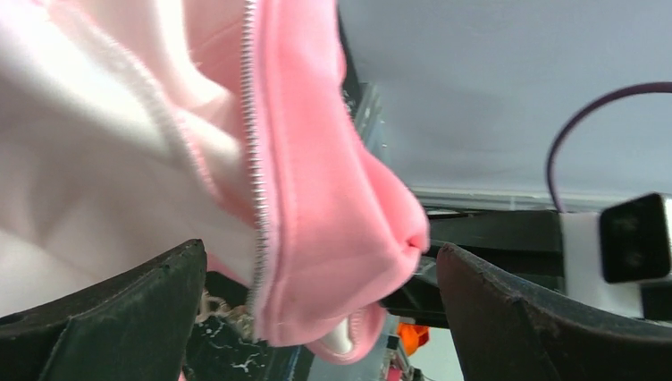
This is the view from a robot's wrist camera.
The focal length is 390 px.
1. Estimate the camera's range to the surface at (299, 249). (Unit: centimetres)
13.9 centimetres
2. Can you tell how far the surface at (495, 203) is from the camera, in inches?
31.7 inches
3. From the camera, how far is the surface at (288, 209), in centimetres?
13.6 centimetres
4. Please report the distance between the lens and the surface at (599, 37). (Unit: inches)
20.3 inches
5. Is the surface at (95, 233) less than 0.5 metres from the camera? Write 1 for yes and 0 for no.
1
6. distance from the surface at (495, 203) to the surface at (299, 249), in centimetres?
74.8 centimetres
